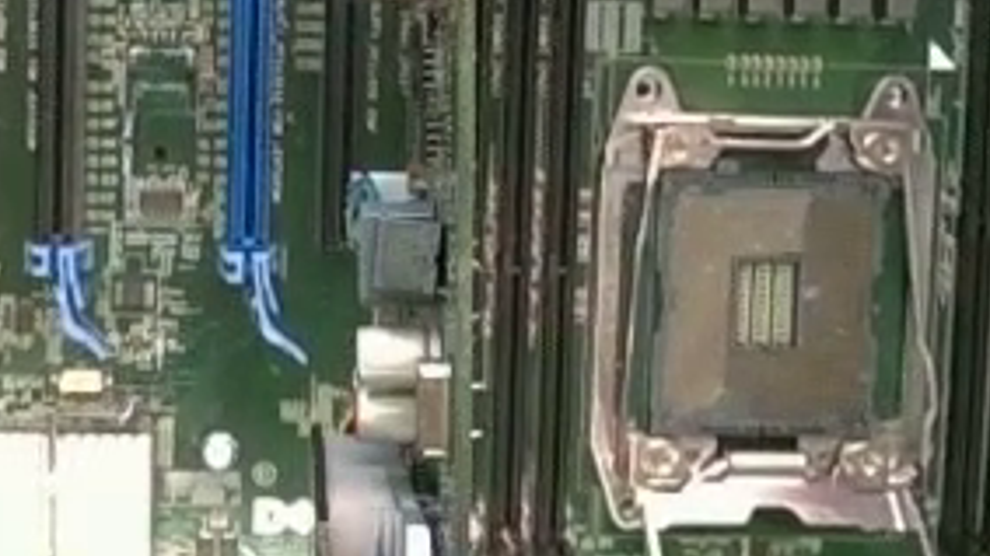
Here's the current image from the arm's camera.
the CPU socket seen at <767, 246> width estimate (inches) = 3.0
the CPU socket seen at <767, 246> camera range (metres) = 0.306
